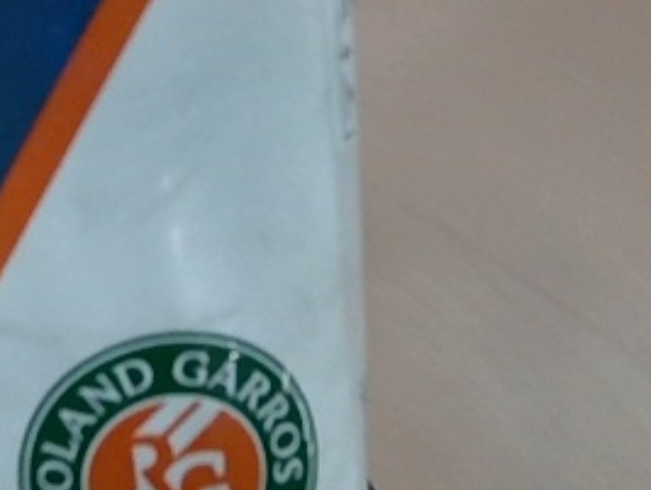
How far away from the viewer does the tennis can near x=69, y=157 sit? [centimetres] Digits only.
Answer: 8.5
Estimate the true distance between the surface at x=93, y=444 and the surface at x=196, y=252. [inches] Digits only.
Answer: 0.9
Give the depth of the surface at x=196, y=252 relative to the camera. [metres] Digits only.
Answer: 0.090
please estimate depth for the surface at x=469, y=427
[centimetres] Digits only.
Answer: 33.7
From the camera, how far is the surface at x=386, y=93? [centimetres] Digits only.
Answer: 32.7
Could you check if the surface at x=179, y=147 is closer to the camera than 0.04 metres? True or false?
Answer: False
